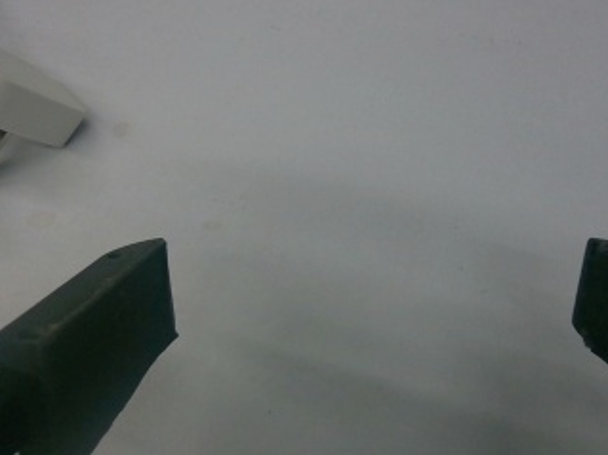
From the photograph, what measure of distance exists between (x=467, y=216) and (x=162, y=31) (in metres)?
0.154

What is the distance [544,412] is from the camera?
10.5 centimetres

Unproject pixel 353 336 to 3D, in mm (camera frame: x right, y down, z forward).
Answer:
(14, 31, 119)

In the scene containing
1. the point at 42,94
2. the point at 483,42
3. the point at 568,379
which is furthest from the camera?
the point at 483,42

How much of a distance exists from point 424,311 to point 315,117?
83 mm

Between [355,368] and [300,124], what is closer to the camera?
[355,368]

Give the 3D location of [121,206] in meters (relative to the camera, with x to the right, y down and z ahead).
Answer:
(-0.062, -0.007, 0.145)

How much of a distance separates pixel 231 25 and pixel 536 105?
13.4cm

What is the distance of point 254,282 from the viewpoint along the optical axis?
0.421 ft

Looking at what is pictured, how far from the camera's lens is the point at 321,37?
18.0 centimetres

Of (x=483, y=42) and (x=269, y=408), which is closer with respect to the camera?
(x=269, y=408)

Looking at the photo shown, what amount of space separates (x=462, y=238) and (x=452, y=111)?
55 mm

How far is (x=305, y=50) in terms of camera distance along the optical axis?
0.580ft

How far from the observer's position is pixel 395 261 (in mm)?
128

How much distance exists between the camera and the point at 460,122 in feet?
0.501

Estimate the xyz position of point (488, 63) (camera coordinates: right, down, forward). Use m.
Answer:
(0.077, -0.068, 0.166)

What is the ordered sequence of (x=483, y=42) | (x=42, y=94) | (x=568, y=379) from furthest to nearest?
(x=483, y=42), (x=42, y=94), (x=568, y=379)

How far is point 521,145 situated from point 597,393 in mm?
85

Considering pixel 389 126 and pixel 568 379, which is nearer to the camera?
pixel 568 379

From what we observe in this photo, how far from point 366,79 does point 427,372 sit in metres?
0.115

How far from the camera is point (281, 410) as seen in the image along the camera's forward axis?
4.36 inches

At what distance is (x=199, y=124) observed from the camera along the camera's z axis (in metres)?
0.161

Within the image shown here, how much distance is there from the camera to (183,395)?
0.376 feet
